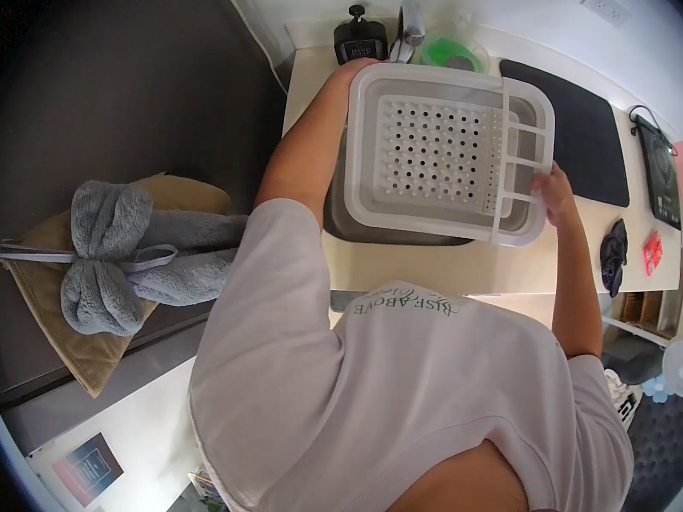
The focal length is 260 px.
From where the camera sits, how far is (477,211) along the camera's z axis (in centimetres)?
44.8

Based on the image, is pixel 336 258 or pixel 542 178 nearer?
pixel 542 178

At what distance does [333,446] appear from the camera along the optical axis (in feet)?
0.388

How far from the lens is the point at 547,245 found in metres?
0.420

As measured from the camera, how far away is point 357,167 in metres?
0.417

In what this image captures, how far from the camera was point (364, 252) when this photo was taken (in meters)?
0.511

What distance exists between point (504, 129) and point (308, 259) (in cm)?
35.1

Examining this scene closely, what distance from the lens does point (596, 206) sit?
0.414m

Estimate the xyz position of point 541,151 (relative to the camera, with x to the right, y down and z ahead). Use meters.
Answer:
(0.314, -0.173, 0.305)

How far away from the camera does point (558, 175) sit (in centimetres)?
27.8

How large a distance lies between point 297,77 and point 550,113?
0.525 meters

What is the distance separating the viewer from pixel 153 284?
0.576ft

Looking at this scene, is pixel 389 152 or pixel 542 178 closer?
pixel 542 178

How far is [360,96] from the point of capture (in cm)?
37.1

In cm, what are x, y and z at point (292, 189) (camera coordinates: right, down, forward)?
(-5.6, -7.5, 29.0)

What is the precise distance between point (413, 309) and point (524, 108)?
401 mm

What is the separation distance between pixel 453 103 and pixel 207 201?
43.5 centimetres

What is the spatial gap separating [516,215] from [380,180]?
264 millimetres

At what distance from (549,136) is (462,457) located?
44.0cm

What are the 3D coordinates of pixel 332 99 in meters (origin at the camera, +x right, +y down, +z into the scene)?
(-0.017, -0.231, 0.338)
